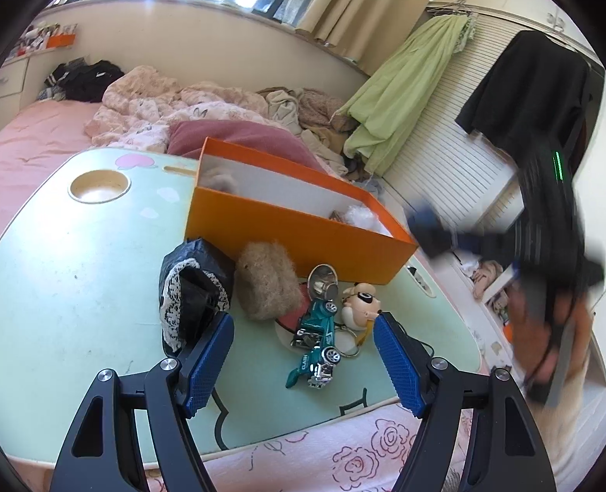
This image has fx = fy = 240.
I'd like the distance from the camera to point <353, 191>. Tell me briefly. Roughly 33.2 cm from the viewpoint.
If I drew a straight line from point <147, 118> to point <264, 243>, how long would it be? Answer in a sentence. The distance is about 70.8 cm.
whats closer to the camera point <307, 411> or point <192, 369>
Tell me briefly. Point <192, 369>, it seems.
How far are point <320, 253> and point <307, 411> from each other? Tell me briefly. Straight line: 12.8 cm.
